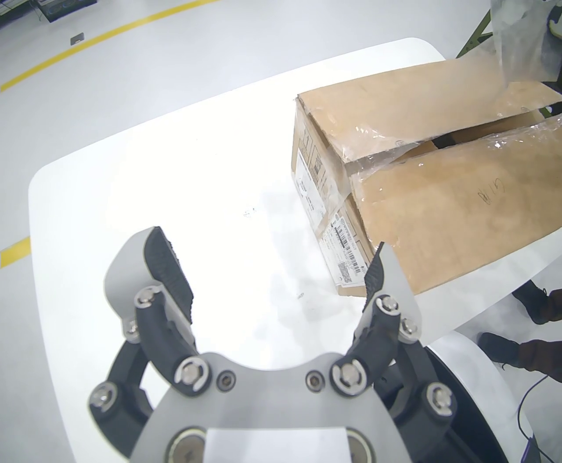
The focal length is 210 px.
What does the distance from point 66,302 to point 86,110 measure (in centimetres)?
147.4

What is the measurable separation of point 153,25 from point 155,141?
1.803 m

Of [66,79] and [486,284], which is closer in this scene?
[486,284]

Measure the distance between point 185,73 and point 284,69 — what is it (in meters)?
0.624

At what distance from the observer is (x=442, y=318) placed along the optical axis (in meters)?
0.320

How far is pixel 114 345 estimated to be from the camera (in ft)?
1.057

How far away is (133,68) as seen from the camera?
1299mm

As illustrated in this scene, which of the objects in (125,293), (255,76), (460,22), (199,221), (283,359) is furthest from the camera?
(460,22)

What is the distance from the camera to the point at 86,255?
0.361m

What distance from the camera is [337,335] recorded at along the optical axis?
320mm

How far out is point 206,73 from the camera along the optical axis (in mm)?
1271

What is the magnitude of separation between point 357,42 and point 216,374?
1.941 m

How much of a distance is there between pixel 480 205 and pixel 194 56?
5.736 feet

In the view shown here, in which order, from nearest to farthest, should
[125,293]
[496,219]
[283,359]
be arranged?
[125,293], [496,219], [283,359]

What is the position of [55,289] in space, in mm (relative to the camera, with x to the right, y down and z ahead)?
(-385, 99, 345)

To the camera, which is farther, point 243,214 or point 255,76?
point 255,76

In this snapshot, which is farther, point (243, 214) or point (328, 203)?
point (243, 214)

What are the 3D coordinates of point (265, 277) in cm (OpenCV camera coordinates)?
(-1.2, 7.3, 34.6)

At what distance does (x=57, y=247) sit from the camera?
1.198 ft

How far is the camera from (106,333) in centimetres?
32.7

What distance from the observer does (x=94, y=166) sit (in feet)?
1.340

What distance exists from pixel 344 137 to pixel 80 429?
0.559m

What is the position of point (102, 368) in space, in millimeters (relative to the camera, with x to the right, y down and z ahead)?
(-271, 215, 313)
